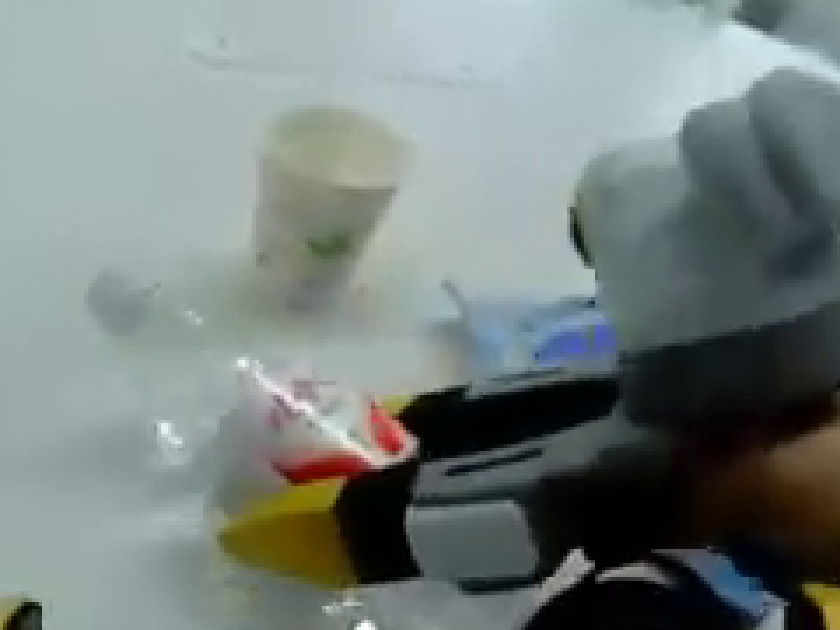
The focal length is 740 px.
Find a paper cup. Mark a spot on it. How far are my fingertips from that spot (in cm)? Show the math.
Where the fingertips would meet: pixel (372, 579), depth ~ 12.4 cm
Paper cup: pixel (334, 166), depth ~ 35.0 cm
Forward = object depth - fingertip depth = 35.0 - 12.4 = 22.6 cm
Right of the fingertips ~ -2.3 cm
Down from the fingertips ~ -11.1 cm
Straight-line distance = sqrt(forward**2 + right**2 + down**2) = sqrt(22.6**2 + (-2.3)**2 + (-11.1)**2) = 25.3 cm
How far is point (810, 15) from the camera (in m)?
2.298
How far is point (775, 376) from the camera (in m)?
0.155
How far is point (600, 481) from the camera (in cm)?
16.1
